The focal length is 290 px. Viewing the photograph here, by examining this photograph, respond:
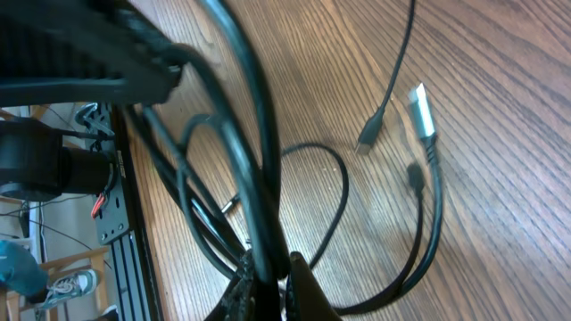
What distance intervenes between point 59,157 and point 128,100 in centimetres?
31.5

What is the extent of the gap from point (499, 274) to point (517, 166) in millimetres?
85

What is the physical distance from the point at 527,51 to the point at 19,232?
2.802 metres

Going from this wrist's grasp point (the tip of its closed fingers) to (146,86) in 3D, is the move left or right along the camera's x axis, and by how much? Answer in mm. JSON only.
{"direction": "left", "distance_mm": 50}

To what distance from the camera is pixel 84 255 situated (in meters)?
1.392

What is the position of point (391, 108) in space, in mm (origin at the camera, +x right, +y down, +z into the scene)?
(103, -49, 277)

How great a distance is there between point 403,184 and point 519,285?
0.357ft

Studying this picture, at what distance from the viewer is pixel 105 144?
0.436m

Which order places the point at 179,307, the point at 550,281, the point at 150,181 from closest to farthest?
the point at 550,281 < the point at 179,307 < the point at 150,181

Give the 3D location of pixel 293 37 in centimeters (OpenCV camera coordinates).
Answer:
(1.3, -14.4, 34.3)

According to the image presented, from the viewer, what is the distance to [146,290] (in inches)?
14.51

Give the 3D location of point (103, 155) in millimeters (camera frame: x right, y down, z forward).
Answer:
(-258, -5, 414)

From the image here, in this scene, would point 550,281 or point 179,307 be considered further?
point 179,307

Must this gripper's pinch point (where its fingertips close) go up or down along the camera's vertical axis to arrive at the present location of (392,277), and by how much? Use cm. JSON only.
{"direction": "down", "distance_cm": 6.9}

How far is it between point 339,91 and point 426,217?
0.148 m

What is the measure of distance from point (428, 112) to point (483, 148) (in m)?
0.053

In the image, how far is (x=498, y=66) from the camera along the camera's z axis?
241 millimetres

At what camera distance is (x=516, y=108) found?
0.758 feet

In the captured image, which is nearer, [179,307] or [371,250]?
[371,250]

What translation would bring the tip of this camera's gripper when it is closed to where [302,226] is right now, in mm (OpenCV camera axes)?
(20, 34, 206)

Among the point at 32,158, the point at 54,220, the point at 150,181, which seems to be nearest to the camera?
the point at 32,158

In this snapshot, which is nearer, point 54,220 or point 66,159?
point 66,159

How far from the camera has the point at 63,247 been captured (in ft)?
5.757

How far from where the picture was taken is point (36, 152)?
31.8cm

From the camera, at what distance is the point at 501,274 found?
21.9 centimetres

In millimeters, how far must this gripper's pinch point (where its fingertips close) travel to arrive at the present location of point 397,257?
195

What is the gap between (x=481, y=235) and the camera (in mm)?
228
